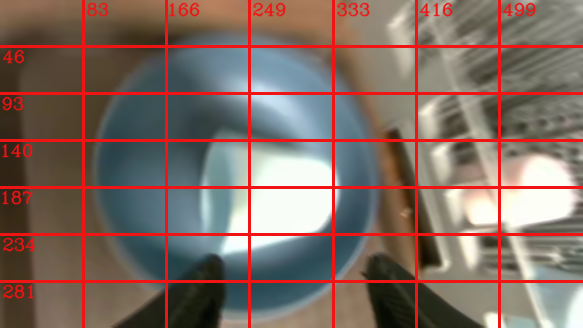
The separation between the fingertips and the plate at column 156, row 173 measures 16.7 centimetres.
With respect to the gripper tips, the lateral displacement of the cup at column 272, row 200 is 1.7 centimetres left.
